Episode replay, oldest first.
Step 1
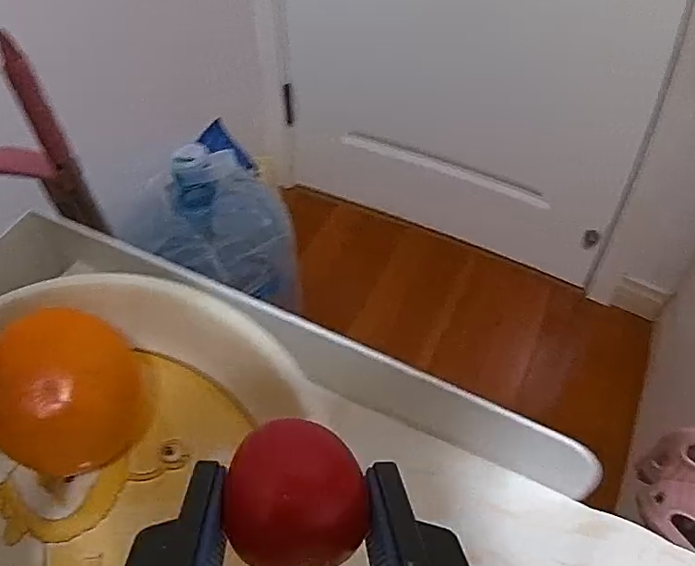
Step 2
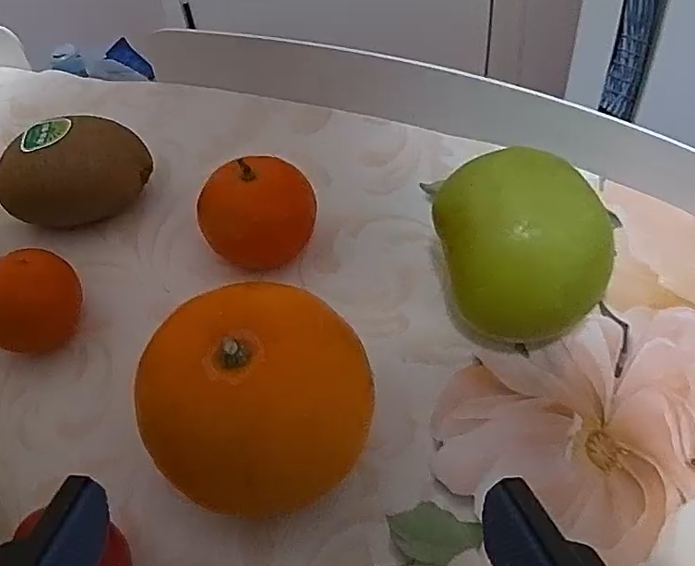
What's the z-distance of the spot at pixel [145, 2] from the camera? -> 122.5 centimeters.
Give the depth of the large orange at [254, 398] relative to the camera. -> 11.3 centimeters.
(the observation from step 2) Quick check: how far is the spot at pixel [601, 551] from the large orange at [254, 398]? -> 9.7 centimeters.
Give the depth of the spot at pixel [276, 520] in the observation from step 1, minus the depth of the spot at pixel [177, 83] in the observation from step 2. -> -14.4 centimeters.
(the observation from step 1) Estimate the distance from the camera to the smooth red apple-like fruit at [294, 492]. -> 10.3 centimeters.
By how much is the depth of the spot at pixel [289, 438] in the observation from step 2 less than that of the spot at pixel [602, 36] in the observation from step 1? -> 71.1 centimeters.
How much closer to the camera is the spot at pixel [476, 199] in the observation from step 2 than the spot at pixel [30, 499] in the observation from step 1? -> 3.8 centimeters.
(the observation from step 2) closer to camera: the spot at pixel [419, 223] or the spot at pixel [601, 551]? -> The spot at pixel [601, 551].
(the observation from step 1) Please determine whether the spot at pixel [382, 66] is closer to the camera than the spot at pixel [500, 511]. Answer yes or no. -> No.
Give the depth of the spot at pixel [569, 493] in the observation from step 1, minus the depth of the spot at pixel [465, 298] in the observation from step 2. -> 3.7 centimeters.
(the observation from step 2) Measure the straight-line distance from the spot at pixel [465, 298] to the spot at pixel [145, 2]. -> 138.9 centimeters.
